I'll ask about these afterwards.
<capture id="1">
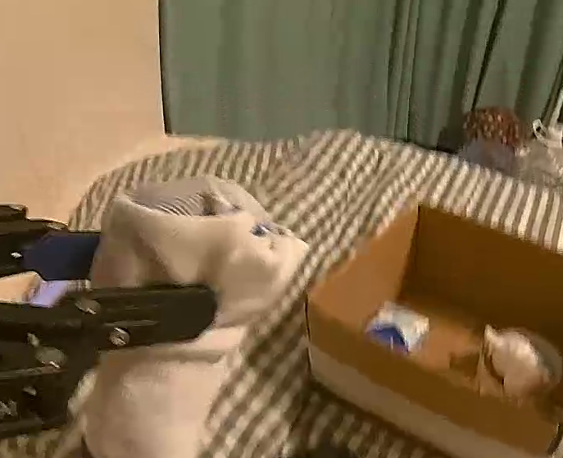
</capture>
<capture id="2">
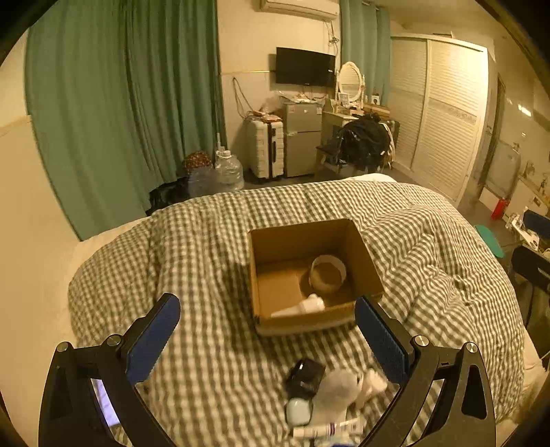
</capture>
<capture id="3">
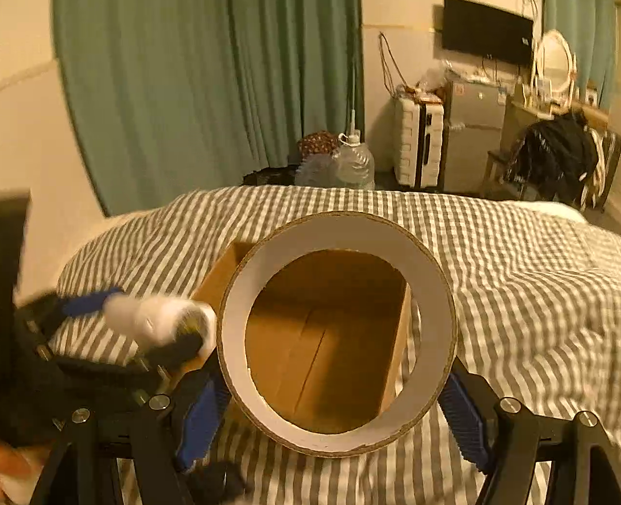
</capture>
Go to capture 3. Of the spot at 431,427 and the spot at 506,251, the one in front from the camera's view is the spot at 431,427.
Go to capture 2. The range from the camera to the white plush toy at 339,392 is 23.5 centimetres.
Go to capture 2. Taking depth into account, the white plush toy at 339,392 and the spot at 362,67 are 296.4 centimetres apart.
